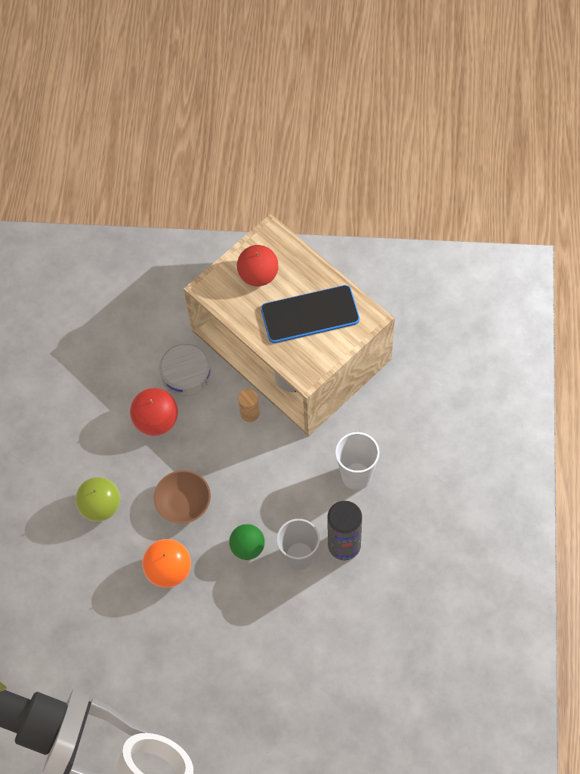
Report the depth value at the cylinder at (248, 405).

Approximately 2.39 m.

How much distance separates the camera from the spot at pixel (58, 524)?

Somewhere near 2.38 m.

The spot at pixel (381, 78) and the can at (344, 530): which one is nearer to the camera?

The can at (344, 530), by the look of it.

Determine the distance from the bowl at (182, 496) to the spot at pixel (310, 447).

Roughly 0.23 m.

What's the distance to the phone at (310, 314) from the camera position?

Estimated at 2.35 m.

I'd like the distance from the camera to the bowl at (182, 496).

It's about 2.39 m away.

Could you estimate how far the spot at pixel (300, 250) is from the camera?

The camera is 2.41 m from the spot at pixel (300, 250).

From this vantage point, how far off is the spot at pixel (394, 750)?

Its depth is about 2.20 m.

